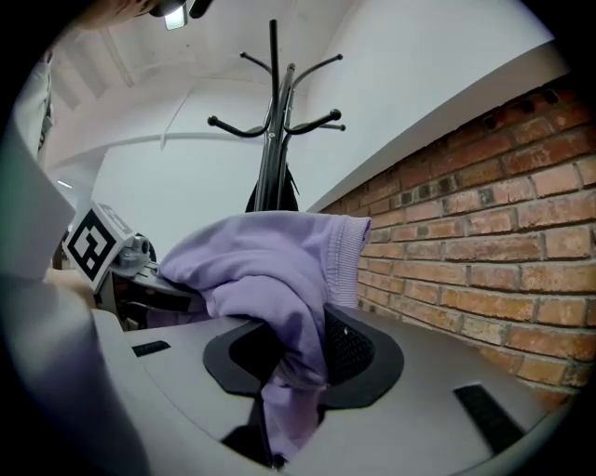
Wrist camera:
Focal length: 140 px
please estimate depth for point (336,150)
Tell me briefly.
The camera is 572 millimetres from point (336,150).
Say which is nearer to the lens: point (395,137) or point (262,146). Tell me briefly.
Should be point (395,137).
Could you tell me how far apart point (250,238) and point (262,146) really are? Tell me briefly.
Approximately 1354 millimetres.
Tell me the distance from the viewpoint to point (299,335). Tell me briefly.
About 86 millimetres.
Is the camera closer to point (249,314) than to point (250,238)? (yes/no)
yes
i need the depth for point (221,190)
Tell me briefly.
Point (221,190) sits about 1041 millimetres away.
